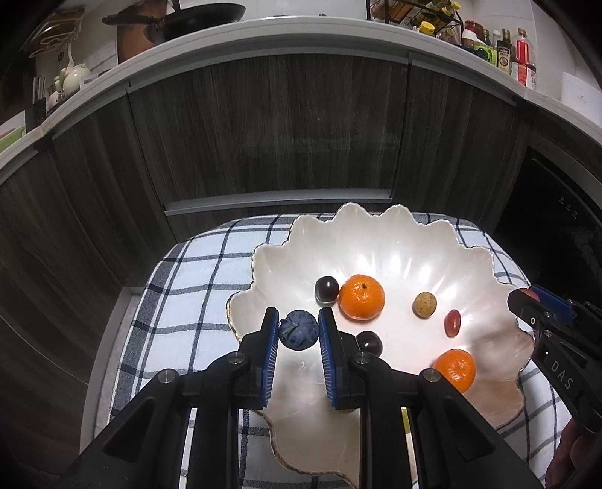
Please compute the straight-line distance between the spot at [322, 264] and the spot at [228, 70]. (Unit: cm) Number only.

39

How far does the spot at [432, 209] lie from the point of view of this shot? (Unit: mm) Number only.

558

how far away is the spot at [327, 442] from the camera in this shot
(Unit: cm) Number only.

13

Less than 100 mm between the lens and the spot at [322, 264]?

no

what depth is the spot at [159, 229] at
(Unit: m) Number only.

0.57

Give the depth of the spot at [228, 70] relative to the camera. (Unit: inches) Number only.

12

